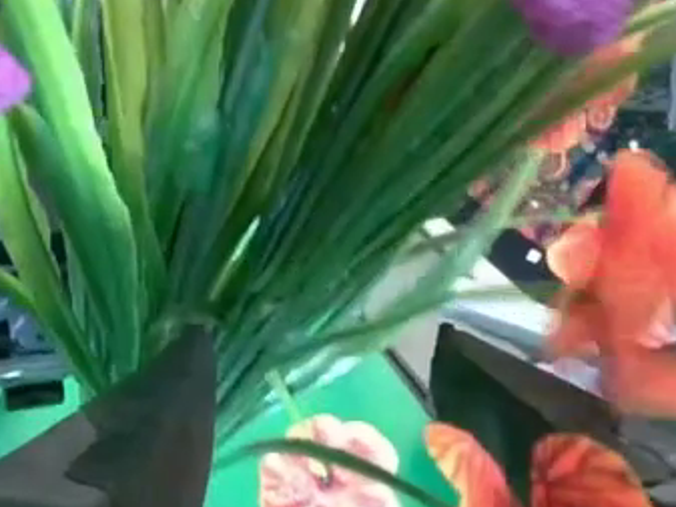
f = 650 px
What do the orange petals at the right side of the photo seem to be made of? Fabric, like artificial flowers
Depth-wise, which is further back, the spot at pixel 135,401 or the spot at pixel 231,91? spot at pixel 231,91
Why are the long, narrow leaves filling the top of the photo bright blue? The long, narrow leaves are not blue; they are green.
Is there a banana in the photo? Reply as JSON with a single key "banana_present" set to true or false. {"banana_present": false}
Find the distance between the green stems at 223,137 and the camera. (in inches) No need to be exact. Leave out the unit. 4
Please tell me the depth of the spot at pixel 187,301 as seen from the camera. (in inches) No need to be exact. Leave out the unit. 5
